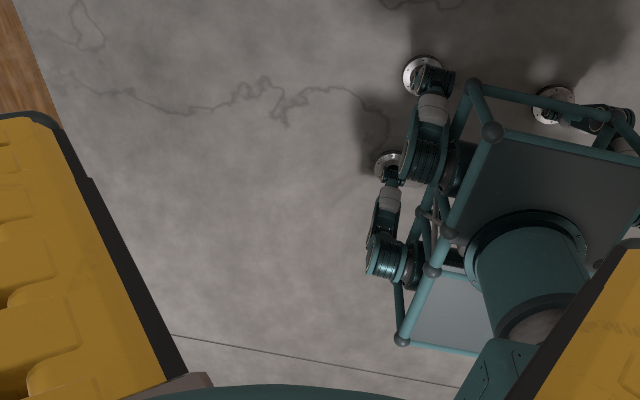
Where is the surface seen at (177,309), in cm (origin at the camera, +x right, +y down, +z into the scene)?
(-46.7, 35.9, 175.2)

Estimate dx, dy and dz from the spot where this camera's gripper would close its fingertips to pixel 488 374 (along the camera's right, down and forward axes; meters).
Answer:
(0.157, 0.158, 0.389)

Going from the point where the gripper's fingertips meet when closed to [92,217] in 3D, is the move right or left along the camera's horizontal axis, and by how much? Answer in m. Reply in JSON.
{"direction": "left", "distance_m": 0.039}

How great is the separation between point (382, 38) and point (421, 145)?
415mm

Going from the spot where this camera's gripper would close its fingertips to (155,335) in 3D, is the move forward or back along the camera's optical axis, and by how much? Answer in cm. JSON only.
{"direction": "back", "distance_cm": 4.8}

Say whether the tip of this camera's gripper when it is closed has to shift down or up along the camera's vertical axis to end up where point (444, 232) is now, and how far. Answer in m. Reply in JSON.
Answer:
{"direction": "down", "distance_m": 0.047}

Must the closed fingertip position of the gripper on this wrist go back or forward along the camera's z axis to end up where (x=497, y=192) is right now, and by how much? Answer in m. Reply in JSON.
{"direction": "forward", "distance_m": 0.719}

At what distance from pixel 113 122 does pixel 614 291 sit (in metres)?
1.42

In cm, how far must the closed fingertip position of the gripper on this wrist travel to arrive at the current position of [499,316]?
71.2

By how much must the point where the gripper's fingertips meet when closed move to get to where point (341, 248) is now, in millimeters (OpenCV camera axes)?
(60, 135, 1445)

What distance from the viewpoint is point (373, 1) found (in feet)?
3.82

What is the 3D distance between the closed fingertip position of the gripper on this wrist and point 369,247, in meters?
1.00

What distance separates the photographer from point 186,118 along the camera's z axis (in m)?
1.35

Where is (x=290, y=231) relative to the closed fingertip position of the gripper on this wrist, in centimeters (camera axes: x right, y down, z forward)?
(-8.8, 8.3, 142.1)

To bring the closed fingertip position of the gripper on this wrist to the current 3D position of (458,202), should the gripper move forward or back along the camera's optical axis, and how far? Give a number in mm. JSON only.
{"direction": "forward", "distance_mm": 738}

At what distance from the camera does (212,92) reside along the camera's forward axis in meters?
1.31

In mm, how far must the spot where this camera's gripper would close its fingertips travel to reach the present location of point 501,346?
453

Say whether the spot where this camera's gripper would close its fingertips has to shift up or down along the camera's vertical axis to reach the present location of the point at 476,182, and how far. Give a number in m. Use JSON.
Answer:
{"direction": "up", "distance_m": 0.034}

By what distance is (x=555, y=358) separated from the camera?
0.08m

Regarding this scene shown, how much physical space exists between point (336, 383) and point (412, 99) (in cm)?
111.0
